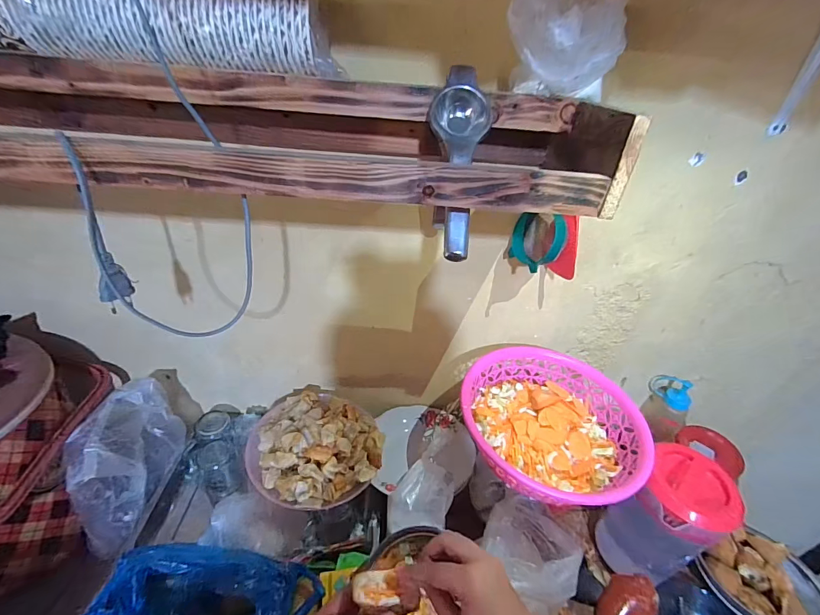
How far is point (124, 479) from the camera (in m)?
0.57
